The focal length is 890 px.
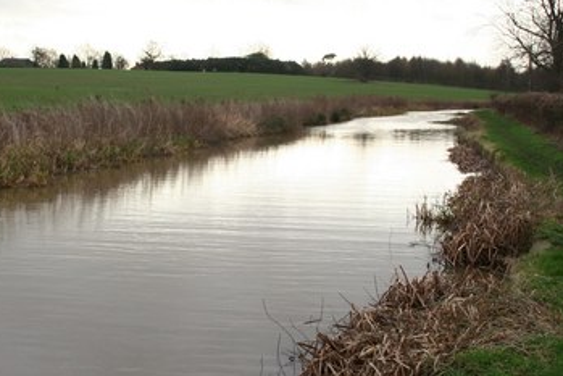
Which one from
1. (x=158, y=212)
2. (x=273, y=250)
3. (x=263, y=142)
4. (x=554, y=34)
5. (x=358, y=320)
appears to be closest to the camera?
(x=358, y=320)

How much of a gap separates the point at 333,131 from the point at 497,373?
1719 inches

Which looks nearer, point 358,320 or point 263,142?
point 358,320

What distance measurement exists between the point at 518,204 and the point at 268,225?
15.0 feet

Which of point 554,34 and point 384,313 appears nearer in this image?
point 384,313

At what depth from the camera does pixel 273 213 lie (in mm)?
17612

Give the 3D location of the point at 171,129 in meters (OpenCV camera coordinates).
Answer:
(-3.96, -2.10, 31.96)

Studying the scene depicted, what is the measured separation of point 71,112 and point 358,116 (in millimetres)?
47138

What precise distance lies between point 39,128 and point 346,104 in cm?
4696

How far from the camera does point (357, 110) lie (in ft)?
237

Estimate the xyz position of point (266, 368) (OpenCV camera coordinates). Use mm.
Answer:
(-137, 1627, 8128)

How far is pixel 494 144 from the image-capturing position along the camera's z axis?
104ft

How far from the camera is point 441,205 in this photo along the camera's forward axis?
1765 centimetres

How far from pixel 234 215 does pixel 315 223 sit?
173cm

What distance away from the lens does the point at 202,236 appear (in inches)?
589

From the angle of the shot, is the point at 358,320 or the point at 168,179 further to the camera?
the point at 168,179

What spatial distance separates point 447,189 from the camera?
22.1 meters

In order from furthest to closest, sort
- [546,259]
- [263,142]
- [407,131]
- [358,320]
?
[407,131], [263,142], [546,259], [358,320]

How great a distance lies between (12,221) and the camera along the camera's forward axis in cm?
1590

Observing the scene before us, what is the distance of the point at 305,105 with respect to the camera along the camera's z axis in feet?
181

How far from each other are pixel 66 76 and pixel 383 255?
217ft

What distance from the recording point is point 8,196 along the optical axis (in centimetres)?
1899

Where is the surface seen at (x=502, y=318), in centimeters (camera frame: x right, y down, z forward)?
(194, 115, 816)
